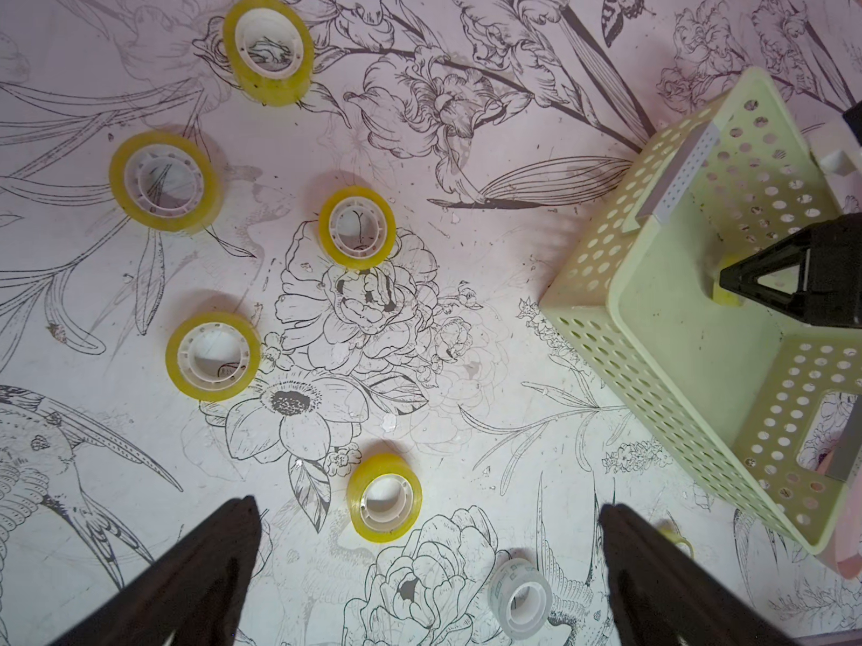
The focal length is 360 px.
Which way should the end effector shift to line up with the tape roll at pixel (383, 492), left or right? left
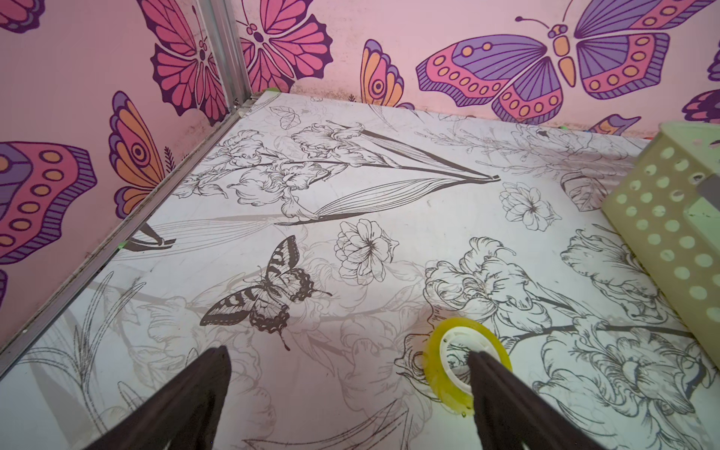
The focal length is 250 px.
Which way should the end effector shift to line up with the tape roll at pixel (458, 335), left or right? right
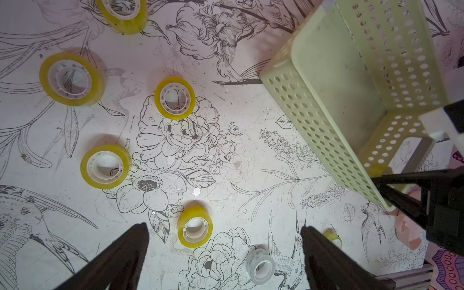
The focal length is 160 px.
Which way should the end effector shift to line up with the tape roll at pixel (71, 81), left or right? left
